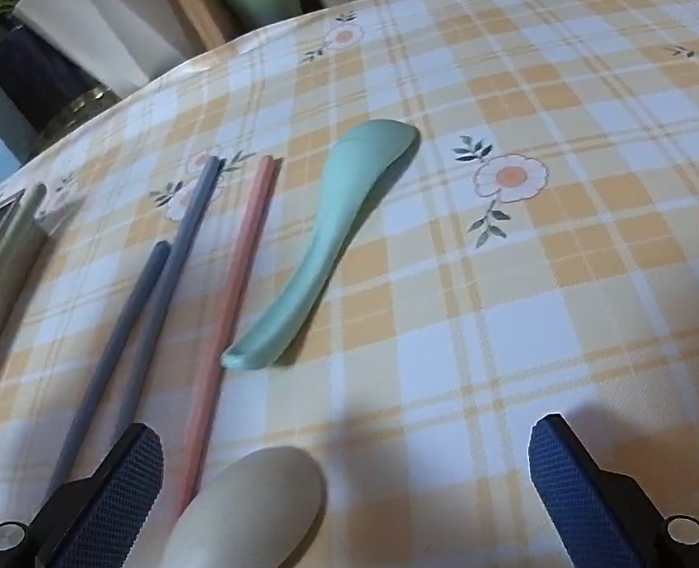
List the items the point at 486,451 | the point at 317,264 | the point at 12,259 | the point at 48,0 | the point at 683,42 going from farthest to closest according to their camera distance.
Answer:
the point at 48,0
the point at 12,259
the point at 683,42
the point at 317,264
the point at 486,451

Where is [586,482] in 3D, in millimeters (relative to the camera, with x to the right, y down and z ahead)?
(44, 37, 83)

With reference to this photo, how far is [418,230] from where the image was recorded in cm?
19.6

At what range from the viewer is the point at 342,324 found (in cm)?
18.1

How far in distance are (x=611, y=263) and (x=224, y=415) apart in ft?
0.472

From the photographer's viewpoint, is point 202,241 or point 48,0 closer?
point 202,241

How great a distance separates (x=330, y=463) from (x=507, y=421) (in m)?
0.054

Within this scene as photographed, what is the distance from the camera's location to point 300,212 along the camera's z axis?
233 mm

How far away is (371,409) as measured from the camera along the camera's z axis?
6.09 inches

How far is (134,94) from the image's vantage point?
0.439 m

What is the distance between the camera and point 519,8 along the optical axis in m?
0.300

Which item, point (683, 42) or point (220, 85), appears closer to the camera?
point (683, 42)

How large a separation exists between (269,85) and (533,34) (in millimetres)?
184

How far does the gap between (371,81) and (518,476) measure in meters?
0.244

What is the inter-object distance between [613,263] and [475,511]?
3.62 inches

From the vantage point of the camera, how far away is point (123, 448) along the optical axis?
9.6cm

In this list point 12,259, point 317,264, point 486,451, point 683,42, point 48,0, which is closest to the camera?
point 486,451

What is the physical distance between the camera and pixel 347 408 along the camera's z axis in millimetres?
158

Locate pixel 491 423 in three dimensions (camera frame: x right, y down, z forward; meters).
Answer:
(0.040, 0.039, 0.136)

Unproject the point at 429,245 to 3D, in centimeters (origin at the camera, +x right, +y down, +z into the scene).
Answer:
(3.0, -1.5, 18.9)

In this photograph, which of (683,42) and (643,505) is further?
(683,42)

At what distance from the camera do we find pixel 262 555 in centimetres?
12.7

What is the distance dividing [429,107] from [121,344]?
191 mm
